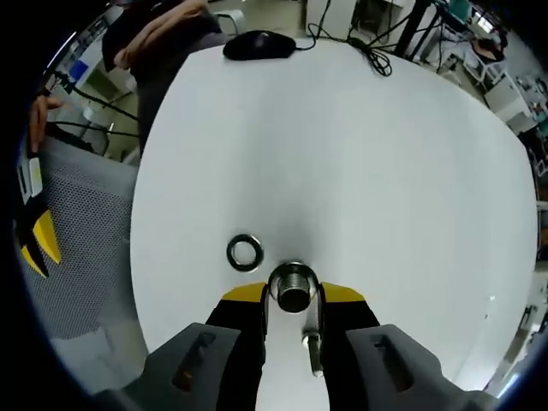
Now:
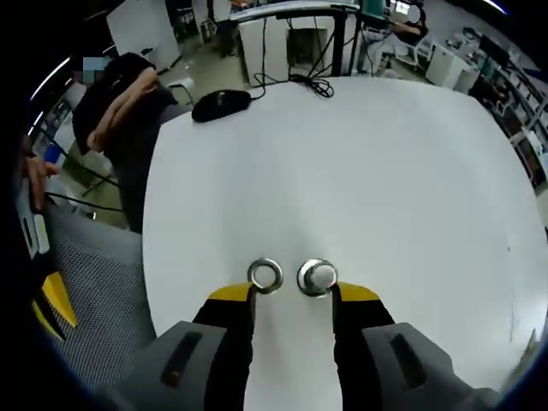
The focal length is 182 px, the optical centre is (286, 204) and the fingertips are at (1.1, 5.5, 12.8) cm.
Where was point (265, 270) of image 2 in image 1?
[246, 248]
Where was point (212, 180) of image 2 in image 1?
[224, 130]
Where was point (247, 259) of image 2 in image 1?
[232, 229]
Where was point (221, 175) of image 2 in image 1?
[235, 127]
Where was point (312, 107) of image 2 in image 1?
[362, 79]
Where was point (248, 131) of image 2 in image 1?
[283, 83]
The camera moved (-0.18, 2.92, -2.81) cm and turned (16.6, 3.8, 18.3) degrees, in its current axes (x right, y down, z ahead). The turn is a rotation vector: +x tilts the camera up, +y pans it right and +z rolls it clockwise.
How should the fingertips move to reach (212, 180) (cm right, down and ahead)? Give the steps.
Match in image 1: (224, 130)
Lens distortion: too large to triangulate
Estimated depth ≈ 22.2 cm
Right of the camera ≈ -9.6 cm
Down from the camera ≈ -3.2 cm
Offset = (right, down, depth) - fingertips = (-9.6, -3.2, 22.2) - (1.1, 5.5, 12.8) = (-10.7, -8.7, 9.4) cm
Would closing now pinch that exact spot? no
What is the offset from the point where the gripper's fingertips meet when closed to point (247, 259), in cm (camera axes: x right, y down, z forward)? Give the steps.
Match in image 1: (232, 229)
Lens distortion: small
Without the rotation = (232, 229) rotated by (-16.6, -3.8, -18.3) degrees = (233, 308)
Disparity in y = 308 - 259 = 49 px
Pixels from centre = 308 - 204 = 104 px
Depth = (focal length * move down - pixels from centre * move ahead) / disparity = (182 * 2.92 - 104 * (-2.81)) / 49 = (531.44 - (-292.24)) / 49 = 823.68 / 49 = 16.8 cm
Right of the camera ≈ -3.8 cm
Down from the camera ≈ 5.3 cm
Offset = (right, down, depth) - fingertips = (-3.8, 5.3, 16.8) - (1.1, 5.5, 12.8) = (-4.9, -0.2, 4.0) cm
Would closing now pinch that exact spot? no
